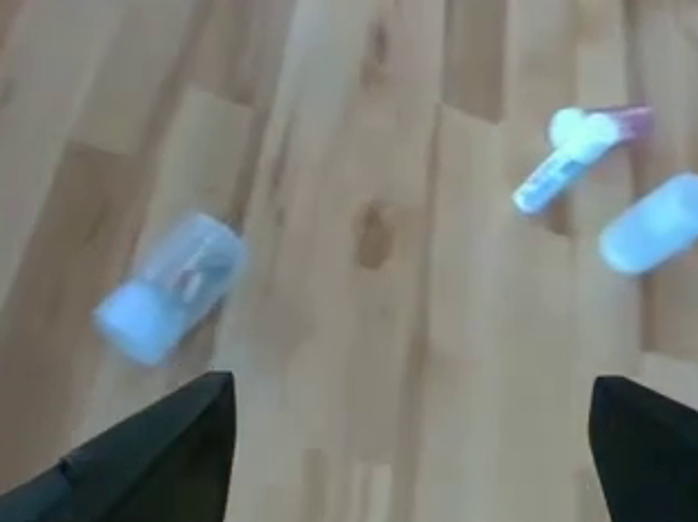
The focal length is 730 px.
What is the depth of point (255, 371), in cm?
32.1
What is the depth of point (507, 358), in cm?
36.4
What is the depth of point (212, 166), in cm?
35.5
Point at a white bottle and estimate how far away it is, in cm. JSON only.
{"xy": [656, 230], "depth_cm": 37.5}
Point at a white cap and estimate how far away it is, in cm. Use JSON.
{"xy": [137, 315], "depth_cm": 28.6}
